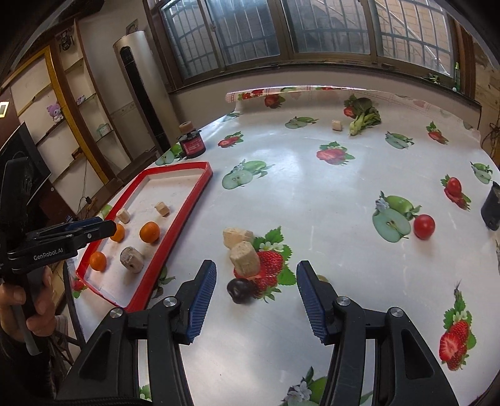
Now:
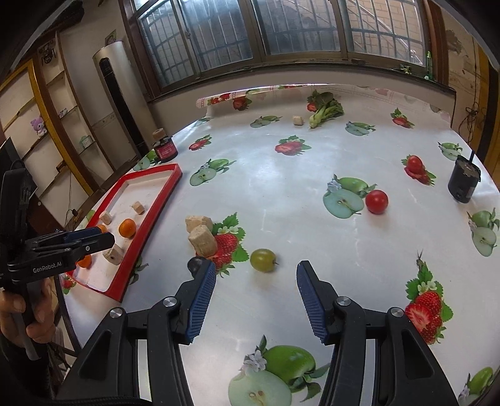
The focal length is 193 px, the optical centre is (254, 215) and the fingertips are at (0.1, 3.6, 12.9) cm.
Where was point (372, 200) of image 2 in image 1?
[421, 225]
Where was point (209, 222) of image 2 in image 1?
[251, 236]
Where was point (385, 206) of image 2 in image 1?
[432, 232]
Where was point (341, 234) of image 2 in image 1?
[390, 259]
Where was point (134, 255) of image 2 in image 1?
[158, 265]
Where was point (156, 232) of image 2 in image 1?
[184, 240]
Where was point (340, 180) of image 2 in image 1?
[387, 198]
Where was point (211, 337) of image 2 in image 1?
[250, 366]
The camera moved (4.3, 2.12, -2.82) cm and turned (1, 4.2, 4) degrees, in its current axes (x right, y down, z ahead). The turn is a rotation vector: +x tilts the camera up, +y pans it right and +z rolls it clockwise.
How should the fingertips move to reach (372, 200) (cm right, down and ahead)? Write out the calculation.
Same point in image 1: (421, 225)
Lens distortion: too large to triangulate
Estimated depth ≈ 21.6 cm
Right of the camera ≈ 15.2 cm
Down from the camera ≈ -1.9 cm
From the fingertips = (right, down, depth) - fingertips = (15.2, -1.9, 21.6) - (0.1, 3.6, 12.9) = (15.1, -5.5, 8.7) cm
Between the fingers? no
